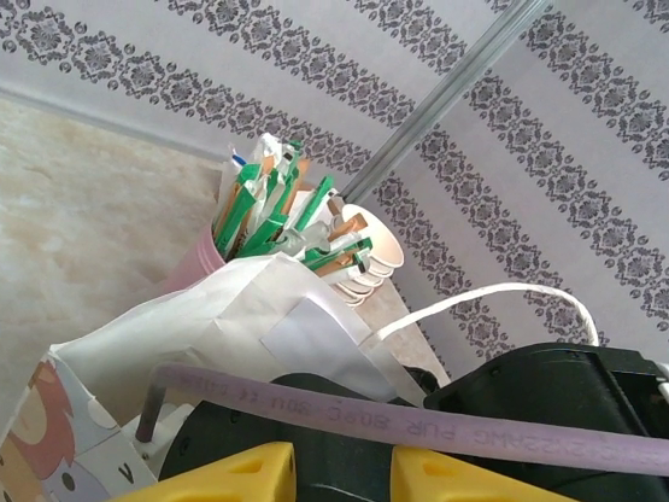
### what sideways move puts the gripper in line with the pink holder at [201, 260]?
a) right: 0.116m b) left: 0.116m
b) left: 0.116m

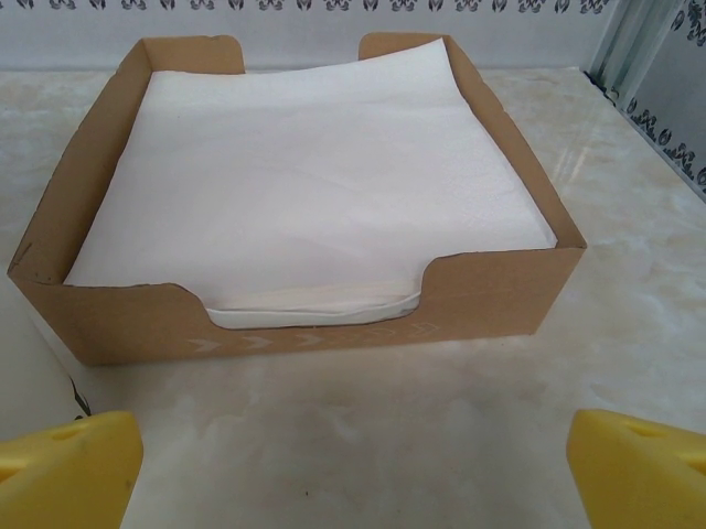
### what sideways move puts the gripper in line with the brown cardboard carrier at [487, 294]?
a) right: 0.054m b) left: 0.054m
a) right: 0.054m

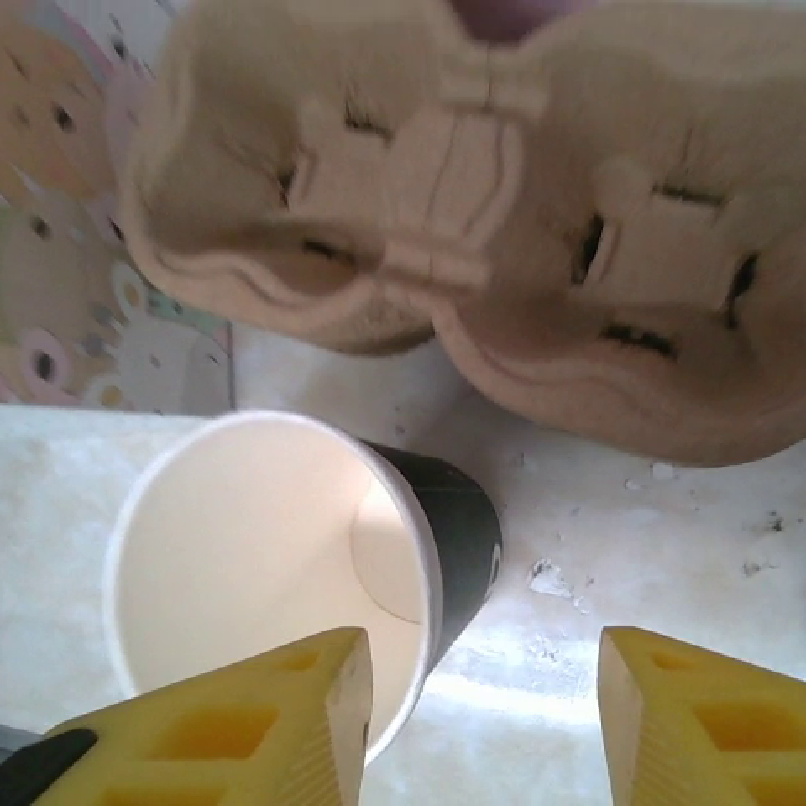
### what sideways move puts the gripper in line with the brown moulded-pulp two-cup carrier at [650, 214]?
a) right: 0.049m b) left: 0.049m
a) right: 0.049m

